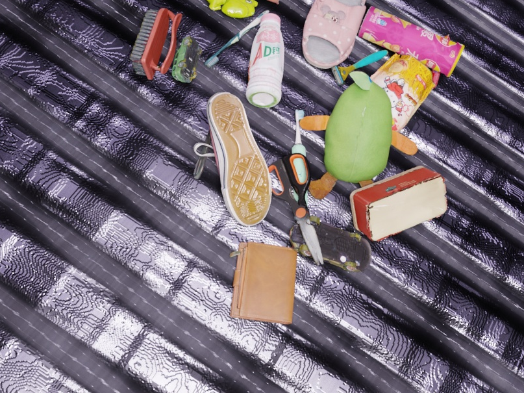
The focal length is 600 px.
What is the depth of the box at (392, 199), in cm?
108.7
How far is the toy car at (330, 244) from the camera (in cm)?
106.4
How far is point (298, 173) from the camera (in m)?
1.111
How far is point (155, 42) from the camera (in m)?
1.108
